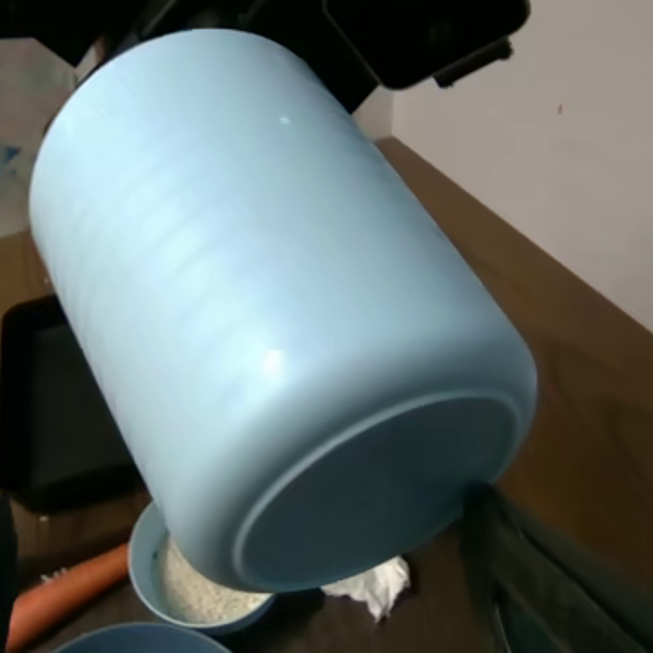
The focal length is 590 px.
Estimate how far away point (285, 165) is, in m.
0.088
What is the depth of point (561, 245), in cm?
68.8
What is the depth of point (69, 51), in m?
0.198
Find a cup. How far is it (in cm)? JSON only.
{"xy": [269, 311], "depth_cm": 7.3}
